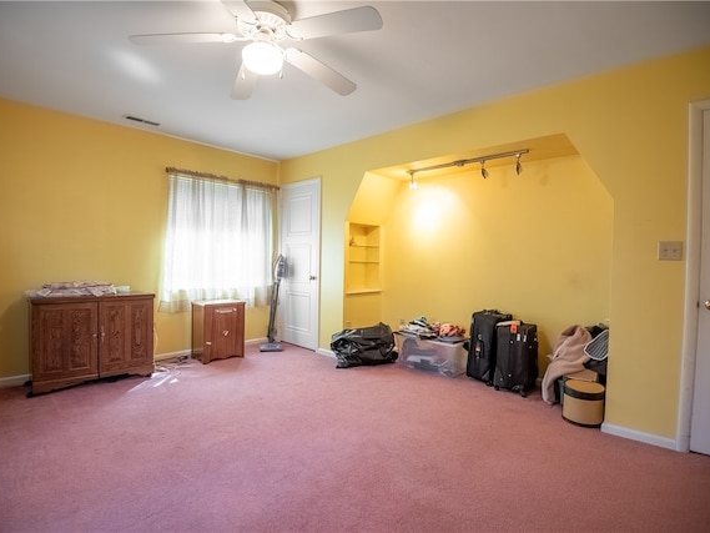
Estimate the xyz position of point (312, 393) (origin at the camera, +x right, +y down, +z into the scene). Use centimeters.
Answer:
(-40, 118, 345)

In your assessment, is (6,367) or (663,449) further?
(6,367)

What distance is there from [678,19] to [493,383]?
3.05 m

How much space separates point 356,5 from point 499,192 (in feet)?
8.92

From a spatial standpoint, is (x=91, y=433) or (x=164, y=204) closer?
(x=91, y=433)

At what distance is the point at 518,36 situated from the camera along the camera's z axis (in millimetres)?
2456

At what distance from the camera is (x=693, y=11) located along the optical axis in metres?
2.21

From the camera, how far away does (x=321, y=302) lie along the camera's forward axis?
5.05 metres

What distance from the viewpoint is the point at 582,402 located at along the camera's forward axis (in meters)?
2.92

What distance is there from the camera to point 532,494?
204cm

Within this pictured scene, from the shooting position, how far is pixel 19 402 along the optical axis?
9.97 ft

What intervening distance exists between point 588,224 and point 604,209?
0.61 ft

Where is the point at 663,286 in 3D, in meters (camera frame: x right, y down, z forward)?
(2.15, 0.14, 2.70)

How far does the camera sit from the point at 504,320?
392 centimetres

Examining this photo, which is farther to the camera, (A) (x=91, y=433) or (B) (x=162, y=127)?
(B) (x=162, y=127)

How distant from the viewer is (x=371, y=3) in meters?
2.12

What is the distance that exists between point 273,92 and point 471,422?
3.18m

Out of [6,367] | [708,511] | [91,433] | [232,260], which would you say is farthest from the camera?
[232,260]

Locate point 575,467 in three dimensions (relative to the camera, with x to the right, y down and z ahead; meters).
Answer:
(1.35, 1.23, 2.34)

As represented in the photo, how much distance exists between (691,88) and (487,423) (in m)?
2.73

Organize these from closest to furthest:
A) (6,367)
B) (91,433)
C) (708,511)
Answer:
(708,511)
(91,433)
(6,367)

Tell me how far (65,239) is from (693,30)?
5.38 metres

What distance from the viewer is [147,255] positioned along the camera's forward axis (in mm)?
4320
